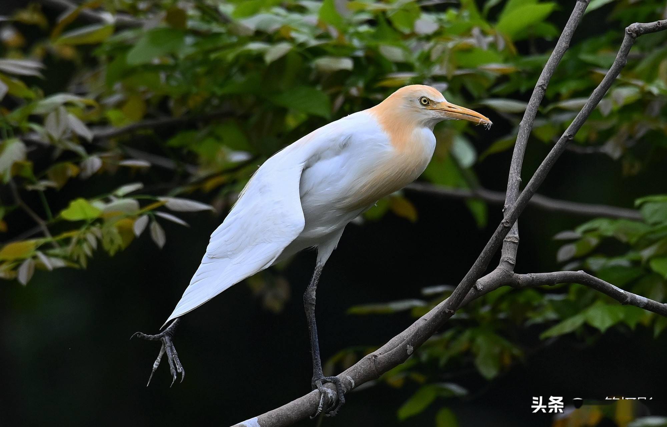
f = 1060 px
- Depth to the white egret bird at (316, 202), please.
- 107.2 centimeters
